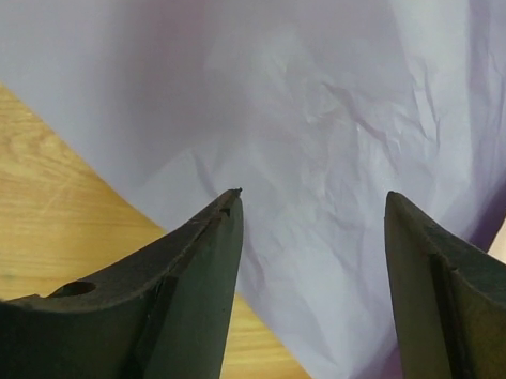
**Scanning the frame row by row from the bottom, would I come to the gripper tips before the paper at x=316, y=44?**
Yes.

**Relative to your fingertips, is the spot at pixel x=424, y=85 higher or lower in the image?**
Higher.

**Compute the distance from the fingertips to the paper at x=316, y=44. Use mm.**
106 millimetres.

